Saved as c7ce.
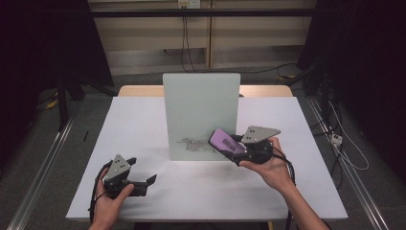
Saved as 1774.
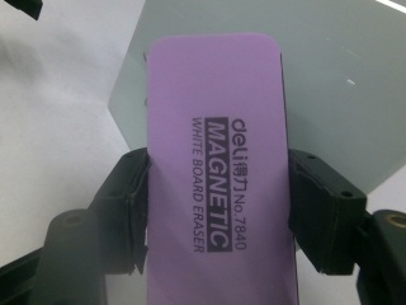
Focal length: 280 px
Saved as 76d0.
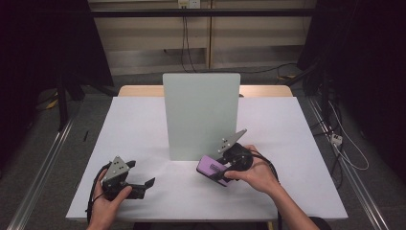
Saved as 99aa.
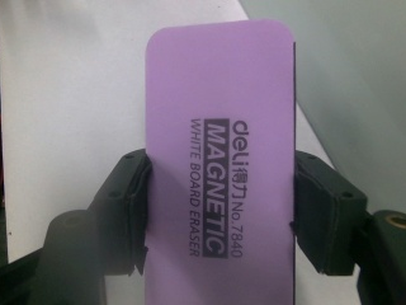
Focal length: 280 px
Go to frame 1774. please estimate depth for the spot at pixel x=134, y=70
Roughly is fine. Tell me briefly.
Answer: 24 centimeters, roughly.
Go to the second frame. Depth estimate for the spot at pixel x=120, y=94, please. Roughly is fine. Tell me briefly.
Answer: Estimated at 26 centimeters.
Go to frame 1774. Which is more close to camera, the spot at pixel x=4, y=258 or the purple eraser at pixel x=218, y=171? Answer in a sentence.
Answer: The purple eraser at pixel x=218, y=171 is closer.
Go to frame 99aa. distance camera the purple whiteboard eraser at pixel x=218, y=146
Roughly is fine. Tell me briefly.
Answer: Approximately 8 centimeters.
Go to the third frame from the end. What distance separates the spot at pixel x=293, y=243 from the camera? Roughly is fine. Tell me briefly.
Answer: Roughly 8 centimeters from the viewpoint.
